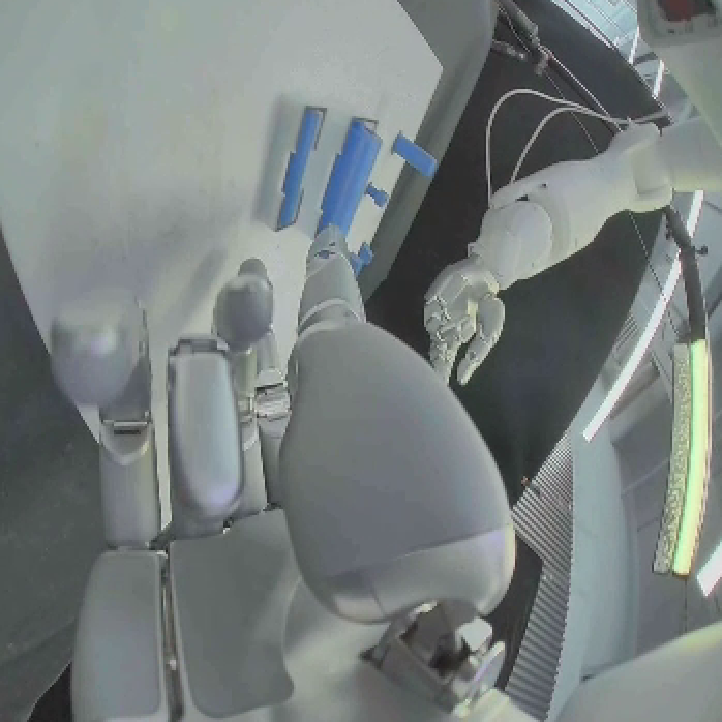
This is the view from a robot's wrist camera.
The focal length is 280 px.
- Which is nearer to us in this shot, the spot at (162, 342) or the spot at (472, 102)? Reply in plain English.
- The spot at (162, 342) is nearer.
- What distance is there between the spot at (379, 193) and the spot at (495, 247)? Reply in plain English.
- About 9.8 inches apart.
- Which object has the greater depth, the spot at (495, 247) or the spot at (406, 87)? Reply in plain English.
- The spot at (495, 247), I'd say.
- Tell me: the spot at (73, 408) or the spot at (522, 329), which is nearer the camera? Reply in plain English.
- Looks like the spot at (73, 408).
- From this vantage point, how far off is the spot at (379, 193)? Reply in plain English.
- That's 9.3 inches.
